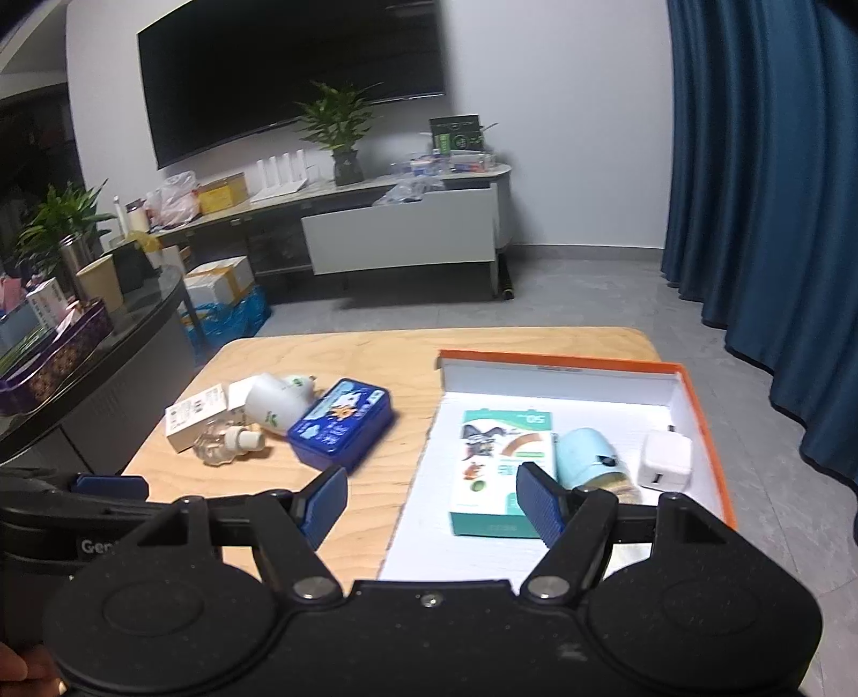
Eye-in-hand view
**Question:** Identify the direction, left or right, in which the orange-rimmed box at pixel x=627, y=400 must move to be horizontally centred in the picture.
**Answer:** Left

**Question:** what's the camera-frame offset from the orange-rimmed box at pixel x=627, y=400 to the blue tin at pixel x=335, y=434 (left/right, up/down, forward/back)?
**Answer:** 10 in left, 1 in down, 1 in back

